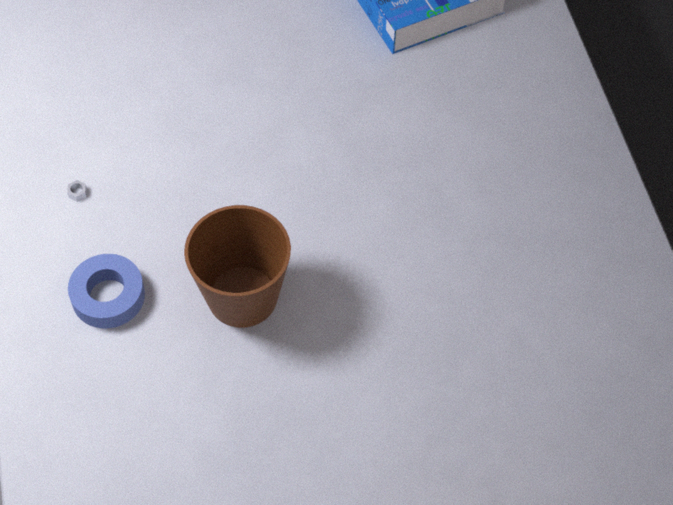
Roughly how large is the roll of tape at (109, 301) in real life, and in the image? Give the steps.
True size ≈ 6.5 cm
Edges: (95, 256), (118, 326)
Size in pixels = sqrt((118 - 95)^2 + (326 - 256)^2) = 74 px
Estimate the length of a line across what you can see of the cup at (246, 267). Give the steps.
True size ≈ 9.9 cm
Edges: (215, 210), (271, 312)
Size in pixels = sqrt((271 - 215)^2 + (312 - 210)^2) = 116 px
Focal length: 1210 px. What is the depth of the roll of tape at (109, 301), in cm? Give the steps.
Distance from the camera = focal length * true size / size in pixels = 1210 * 6.5 / 74 = 106.3 cm
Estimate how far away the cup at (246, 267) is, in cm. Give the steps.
Distance from the camera = focal length * true size / size in pixels = 1210 * 9.9 / 116 = 103.3 cm
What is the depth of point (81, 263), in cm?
104.0
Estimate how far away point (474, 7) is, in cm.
119.4
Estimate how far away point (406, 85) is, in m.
1.170
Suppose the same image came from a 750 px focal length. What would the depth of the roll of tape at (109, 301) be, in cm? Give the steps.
Distance from the camera = focal length * true size / size in pixels = 750 * 6.5 / 74 = 65.9 cm
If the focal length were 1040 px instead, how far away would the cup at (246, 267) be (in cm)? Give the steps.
Distance from the camera = focal length * true size / size in pixels = 1040 * 9.9 / 116 = 88.8 cm
